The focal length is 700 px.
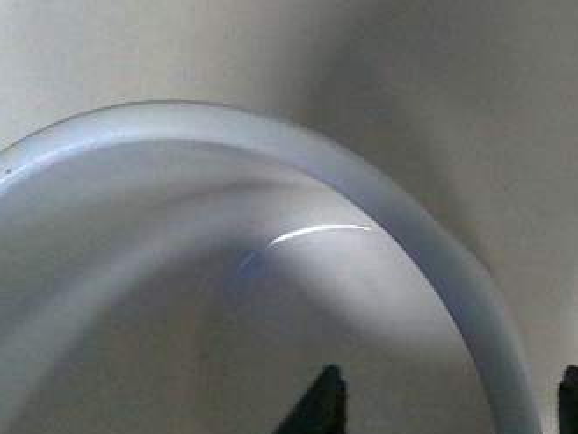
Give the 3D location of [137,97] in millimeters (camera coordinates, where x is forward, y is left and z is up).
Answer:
(196, 40, 32)

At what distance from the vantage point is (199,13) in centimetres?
19.3

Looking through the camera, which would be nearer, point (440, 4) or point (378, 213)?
point (378, 213)

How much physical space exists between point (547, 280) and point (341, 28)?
0.266 feet

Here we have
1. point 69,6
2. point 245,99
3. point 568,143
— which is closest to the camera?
point 568,143

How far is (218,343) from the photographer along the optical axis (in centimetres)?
17.4

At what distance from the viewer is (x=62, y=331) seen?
0.440 feet

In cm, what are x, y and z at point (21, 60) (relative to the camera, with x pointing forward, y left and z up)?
(21.1, 7.4, 4.4)

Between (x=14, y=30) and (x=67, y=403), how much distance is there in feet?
0.399

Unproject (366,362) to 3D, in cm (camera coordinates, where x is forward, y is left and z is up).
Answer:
(16.3, -1.8, -3.4)

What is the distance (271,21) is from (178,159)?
90 mm

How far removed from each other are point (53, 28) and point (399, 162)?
0.108 metres

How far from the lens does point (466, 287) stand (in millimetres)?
79

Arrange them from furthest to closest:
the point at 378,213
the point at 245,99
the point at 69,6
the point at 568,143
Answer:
the point at 69,6 → the point at 245,99 → the point at 568,143 → the point at 378,213

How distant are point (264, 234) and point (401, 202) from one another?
9.1 cm

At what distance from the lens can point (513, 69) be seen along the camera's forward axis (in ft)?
0.532

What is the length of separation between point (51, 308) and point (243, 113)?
0.060 metres

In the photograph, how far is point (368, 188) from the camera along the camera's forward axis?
0.085 meters

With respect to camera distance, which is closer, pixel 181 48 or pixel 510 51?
pixel 510 51

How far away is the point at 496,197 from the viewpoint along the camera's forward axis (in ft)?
0.523

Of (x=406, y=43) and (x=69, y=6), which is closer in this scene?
(x=406, y=43)

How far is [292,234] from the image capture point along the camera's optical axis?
17.3 cm

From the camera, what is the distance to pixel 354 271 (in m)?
0.167
